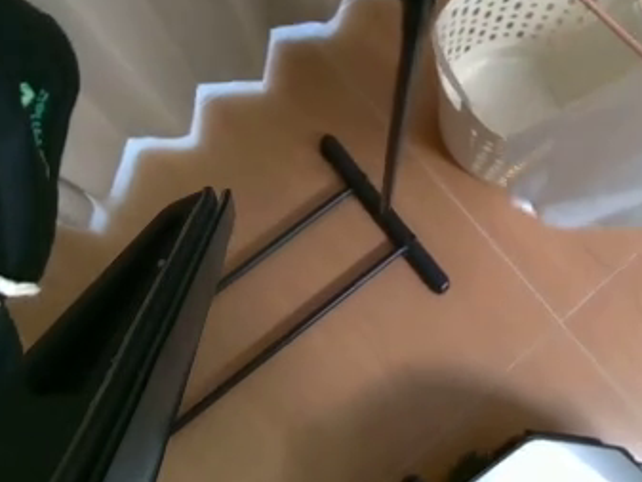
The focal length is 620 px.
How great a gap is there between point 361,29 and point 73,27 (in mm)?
681

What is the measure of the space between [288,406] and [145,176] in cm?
55.2

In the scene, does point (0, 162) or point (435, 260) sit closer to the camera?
point (0, 162)

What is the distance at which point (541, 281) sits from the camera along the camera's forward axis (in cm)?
124.3

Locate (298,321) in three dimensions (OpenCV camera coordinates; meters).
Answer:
(-0.042, 0.156, 1.256)

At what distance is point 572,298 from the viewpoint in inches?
48.50

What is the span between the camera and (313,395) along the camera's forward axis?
1227 millimetres

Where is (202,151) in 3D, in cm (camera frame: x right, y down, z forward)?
(-24.1, -18.9, 134.5)

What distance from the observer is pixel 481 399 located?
1.204 m

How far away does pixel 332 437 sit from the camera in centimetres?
120.9

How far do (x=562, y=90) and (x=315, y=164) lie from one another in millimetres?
556

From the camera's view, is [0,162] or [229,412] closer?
[0,162]

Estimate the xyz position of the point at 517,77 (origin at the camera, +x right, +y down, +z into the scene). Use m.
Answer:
(0.429, -0.361, 1.317)

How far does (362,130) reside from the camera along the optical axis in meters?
1.334

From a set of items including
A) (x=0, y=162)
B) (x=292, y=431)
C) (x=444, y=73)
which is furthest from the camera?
(x=292, y=431)

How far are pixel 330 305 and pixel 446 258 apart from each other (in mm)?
256

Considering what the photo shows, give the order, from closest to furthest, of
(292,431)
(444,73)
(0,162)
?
(0,162)
(444,73)
(292,431)

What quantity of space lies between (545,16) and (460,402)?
79.4cm

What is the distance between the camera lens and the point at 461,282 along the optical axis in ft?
4.111

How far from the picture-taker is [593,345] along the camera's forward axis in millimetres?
1210

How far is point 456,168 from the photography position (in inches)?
51.38

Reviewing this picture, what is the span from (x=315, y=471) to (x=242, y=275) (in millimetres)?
404

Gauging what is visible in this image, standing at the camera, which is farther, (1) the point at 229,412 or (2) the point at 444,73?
(1) the point at 229,412
